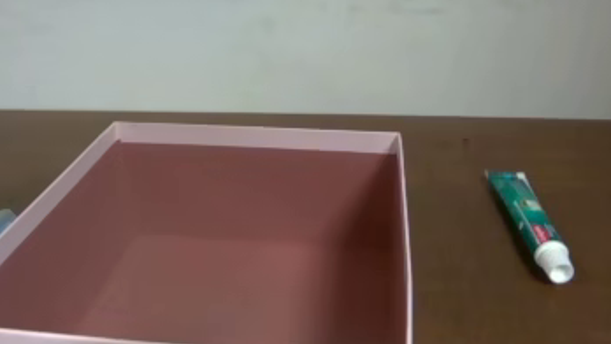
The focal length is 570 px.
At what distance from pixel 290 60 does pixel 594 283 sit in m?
0.366

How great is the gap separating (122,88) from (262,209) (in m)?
0.312

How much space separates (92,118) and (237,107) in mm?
161

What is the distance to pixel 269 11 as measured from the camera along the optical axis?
582 mm

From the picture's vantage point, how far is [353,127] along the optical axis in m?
0.603

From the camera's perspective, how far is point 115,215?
38.7 cm

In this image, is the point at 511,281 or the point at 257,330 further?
the point at 511,281

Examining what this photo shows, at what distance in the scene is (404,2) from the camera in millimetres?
568

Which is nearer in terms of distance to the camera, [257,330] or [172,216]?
[257,330]

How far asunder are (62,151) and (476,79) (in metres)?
0.428

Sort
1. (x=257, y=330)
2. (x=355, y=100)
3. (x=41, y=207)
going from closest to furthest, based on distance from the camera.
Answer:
(x=41, y=207), (x=257, y=330), (x=355, y=100)

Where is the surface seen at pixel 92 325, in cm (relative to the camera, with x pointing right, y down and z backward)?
(-13.1, 9.4, -35.0)

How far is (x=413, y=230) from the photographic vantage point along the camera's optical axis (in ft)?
1.420

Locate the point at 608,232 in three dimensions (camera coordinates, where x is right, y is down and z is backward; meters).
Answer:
(0.230, 0.046, -0.426)

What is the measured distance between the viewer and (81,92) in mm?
642

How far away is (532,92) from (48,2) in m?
0.518

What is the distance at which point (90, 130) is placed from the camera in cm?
60.5

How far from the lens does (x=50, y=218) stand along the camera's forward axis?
1.013 feet

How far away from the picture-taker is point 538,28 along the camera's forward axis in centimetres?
56.9

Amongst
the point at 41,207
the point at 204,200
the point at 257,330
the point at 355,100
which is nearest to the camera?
the point at 41,207

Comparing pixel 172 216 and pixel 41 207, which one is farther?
pixel 172 216

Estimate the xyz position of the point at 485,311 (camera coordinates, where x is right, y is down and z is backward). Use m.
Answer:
(0.113, 0.088, -0.356)

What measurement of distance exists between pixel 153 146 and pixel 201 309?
0.114 m
